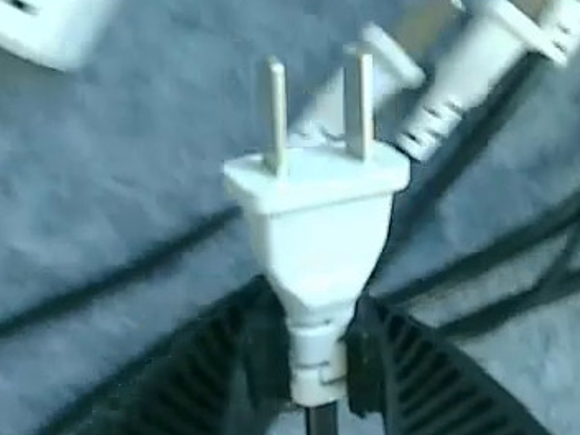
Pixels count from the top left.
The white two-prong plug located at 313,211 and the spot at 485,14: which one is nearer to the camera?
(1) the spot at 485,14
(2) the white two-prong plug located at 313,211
2
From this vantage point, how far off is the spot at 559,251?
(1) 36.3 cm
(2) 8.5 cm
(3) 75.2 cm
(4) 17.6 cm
4
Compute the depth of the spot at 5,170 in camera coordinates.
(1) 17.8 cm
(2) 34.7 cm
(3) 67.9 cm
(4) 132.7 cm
1
